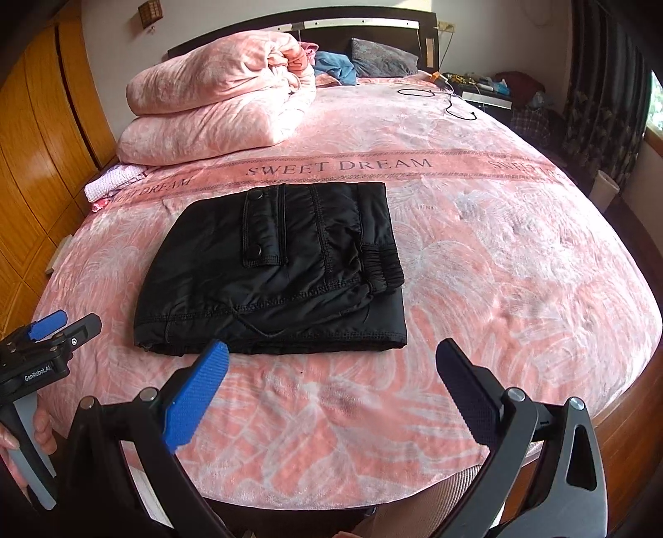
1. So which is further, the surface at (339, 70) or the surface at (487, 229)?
The surface at (339, 70)
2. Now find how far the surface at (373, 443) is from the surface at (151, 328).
10.1 inches
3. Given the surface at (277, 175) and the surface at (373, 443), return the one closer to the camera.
The surface at (373, 443)
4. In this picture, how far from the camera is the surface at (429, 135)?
23.9 inches
